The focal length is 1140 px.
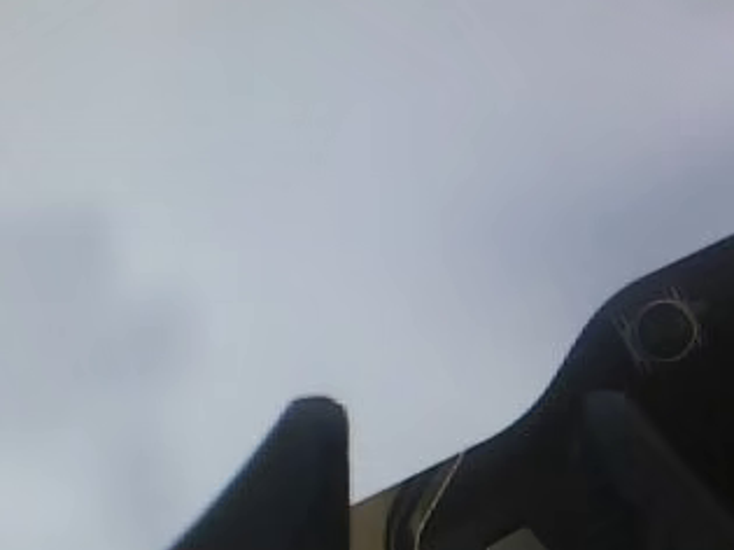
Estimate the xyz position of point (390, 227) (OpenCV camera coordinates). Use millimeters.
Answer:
(7, -15, 365)

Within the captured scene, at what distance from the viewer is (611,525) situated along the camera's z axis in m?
0.10

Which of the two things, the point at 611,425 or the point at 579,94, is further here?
the point at 579,94

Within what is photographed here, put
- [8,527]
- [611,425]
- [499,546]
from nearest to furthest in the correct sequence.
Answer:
1. [611,425]
2. [8,527]
3. [499,546]

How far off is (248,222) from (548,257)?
96 millimetres

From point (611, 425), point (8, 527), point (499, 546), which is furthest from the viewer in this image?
point (499, 546)

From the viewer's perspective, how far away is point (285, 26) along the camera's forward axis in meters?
0.36

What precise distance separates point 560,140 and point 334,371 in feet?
0.34

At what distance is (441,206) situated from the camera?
1.198 feet

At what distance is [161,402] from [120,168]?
0.07 metres

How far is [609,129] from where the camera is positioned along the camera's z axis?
36.7 centimetres

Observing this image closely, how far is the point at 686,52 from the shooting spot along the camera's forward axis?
36.8 cm

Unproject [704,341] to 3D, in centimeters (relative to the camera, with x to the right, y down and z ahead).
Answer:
(30.8, 6.1, 104.0)

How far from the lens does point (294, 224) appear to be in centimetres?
36.4

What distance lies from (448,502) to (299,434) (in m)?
1.07

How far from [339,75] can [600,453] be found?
0.27 m

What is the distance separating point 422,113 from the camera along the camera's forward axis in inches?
14.39

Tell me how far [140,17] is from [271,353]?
0.11 m

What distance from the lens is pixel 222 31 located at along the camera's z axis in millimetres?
364

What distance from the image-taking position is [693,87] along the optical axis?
0.37 m

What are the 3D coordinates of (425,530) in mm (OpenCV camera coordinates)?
(58, 250, 1157)

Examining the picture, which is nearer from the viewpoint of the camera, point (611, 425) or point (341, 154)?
point (611, 425)

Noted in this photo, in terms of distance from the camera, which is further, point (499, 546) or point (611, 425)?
point (499, 546)
